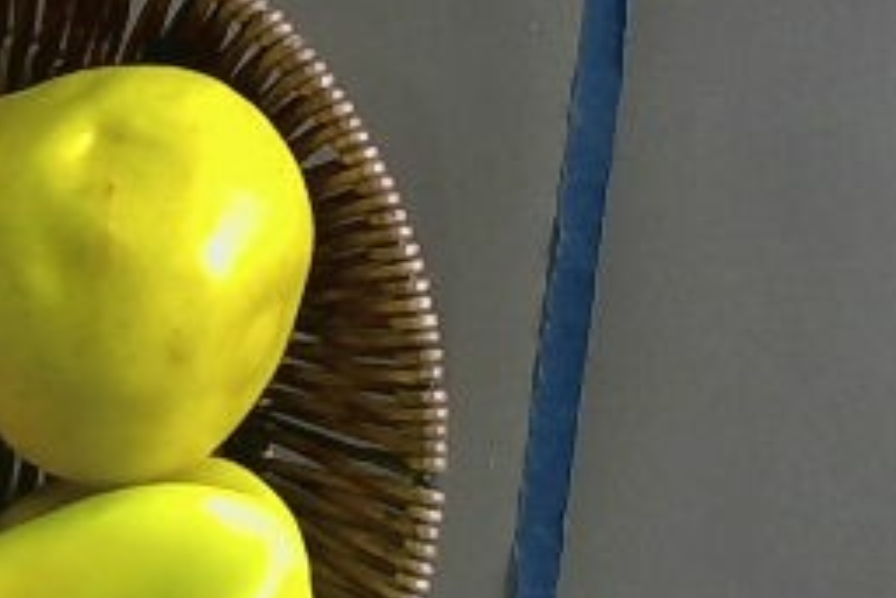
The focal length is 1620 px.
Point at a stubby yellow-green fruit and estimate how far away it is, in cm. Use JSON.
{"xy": [120, 274], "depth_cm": 26.6}
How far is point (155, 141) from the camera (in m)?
0.275
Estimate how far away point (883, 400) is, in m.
0.346
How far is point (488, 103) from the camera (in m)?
0.349
